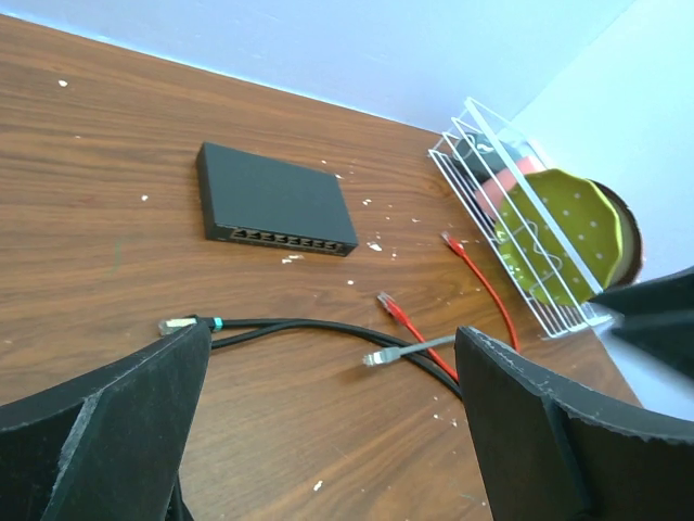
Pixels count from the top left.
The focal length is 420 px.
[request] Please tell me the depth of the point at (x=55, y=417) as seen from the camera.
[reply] Roughly 7.2 centimeters.
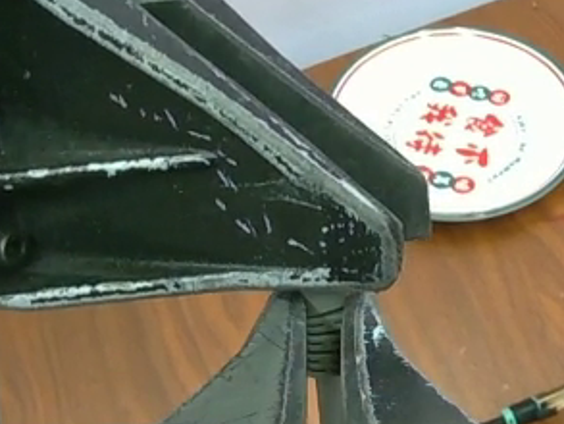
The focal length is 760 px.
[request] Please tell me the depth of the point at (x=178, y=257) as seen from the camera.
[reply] Roughly 13.5 centimeters.
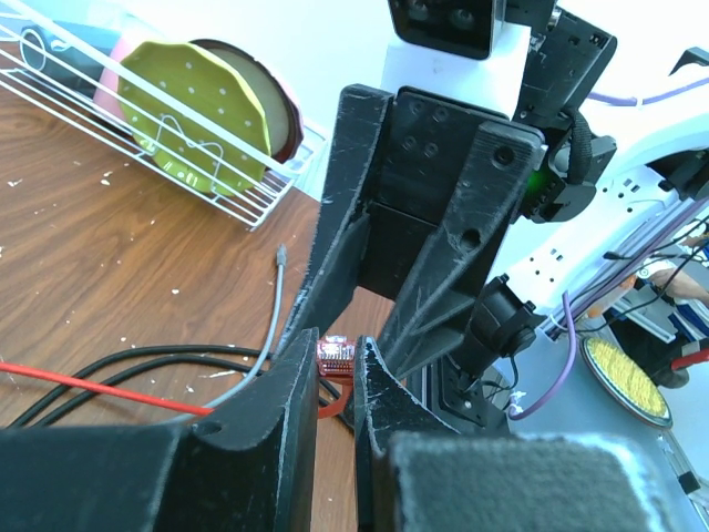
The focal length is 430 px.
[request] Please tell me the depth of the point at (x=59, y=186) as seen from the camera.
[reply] Roughly 46.2 centimeters.
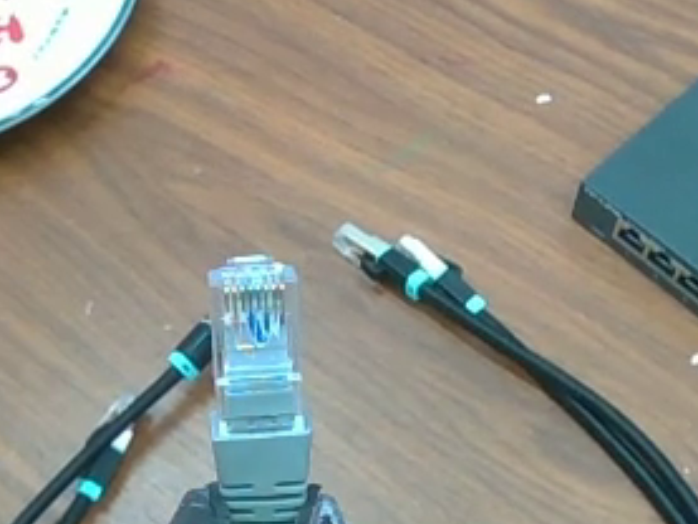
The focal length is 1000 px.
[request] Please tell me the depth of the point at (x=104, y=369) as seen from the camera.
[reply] Roughly 39.4 centimeters.
